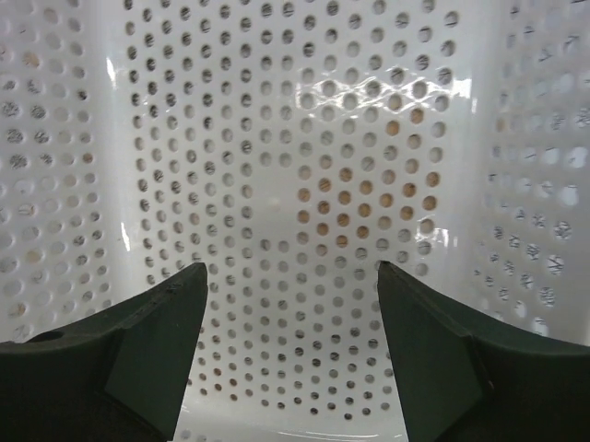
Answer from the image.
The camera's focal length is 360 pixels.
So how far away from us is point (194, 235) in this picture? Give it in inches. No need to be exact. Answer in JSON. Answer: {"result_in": 8}
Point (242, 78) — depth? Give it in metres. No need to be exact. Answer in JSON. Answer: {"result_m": 0.19}
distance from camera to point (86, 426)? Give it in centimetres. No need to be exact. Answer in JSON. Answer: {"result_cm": 7}
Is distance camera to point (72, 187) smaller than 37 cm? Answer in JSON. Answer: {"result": true}
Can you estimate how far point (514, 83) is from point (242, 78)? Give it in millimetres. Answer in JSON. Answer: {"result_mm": 124}
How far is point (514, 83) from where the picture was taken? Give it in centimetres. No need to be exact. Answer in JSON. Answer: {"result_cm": 14}
